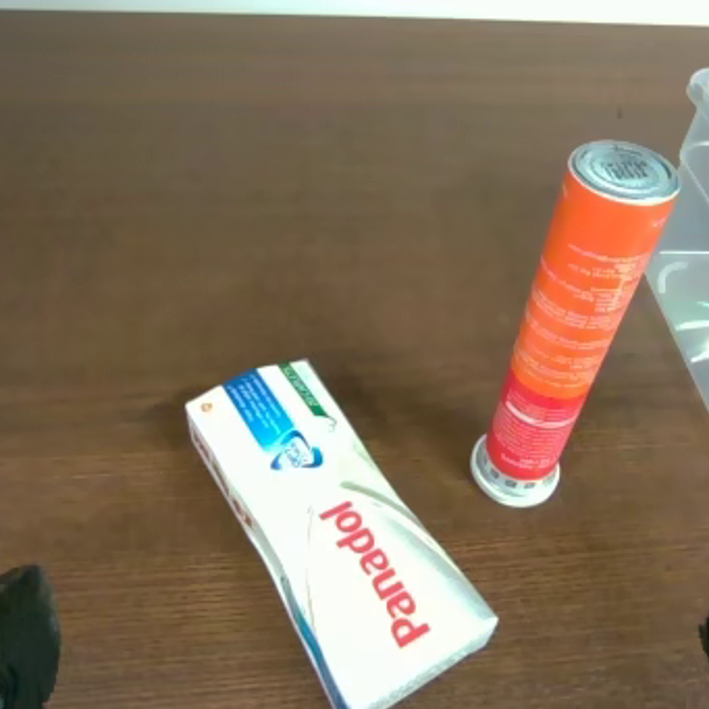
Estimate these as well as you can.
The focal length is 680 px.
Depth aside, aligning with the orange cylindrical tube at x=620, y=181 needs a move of 5.6cm to the right and 4.0cm up.
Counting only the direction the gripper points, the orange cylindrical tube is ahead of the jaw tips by 9.3cm.
